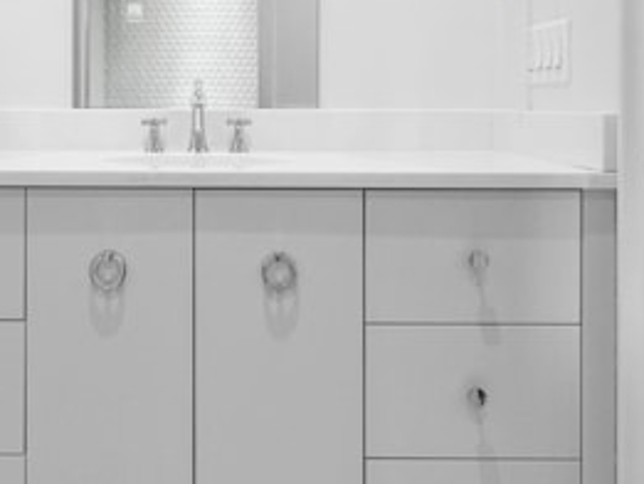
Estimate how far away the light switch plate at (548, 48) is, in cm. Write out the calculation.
Edge pixels: (549, 20), (548, 85)
Actual span ≈ 12.5 cm
Apparent span = √((549 − 548)² + (85 − 20)²) = 65 px
Focal length ≈ 920 px
Distance from the camera = focal length × actual span ÷ apparent span = 920 × 12.5 ÷ 65 = 176.9 cm
